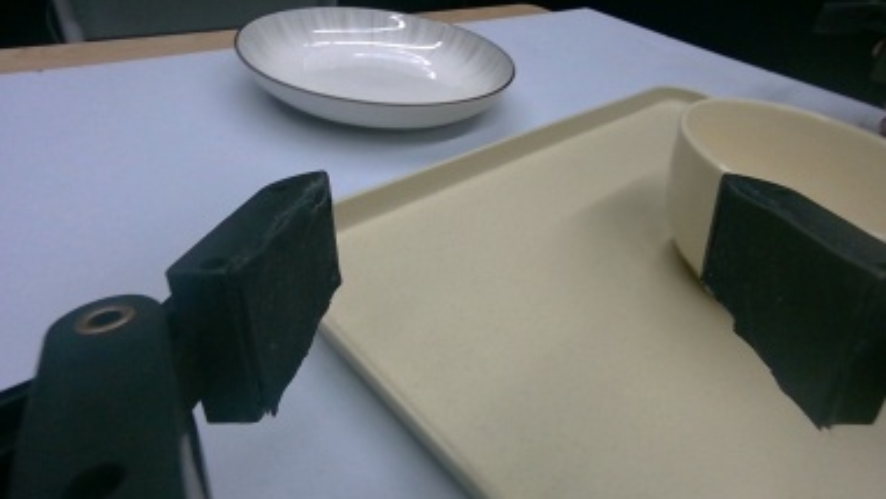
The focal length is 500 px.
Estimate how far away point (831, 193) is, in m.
0.254
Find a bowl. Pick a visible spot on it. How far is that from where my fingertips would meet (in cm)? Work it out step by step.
Where the fingertips would meet: at (532, 258), depth ~ 11.2 cm
Bowl: at (372, 68), depth ~ 37.3 cm
Forward = object depth - fingertip depth = 37.3 - 11.2 = 26.1 cm
Right of the fingertips ~ -9.4 cm
Down from the fingertips ~ -12.6 cm
Straight-line distance = sqrt(forward**2 + right**2 + down**2) = sqrt(26.1**2 + (-9.4)**2 + (-12.6)**2) = 30.5 cm
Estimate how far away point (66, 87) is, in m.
0.291
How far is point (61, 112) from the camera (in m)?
0.268
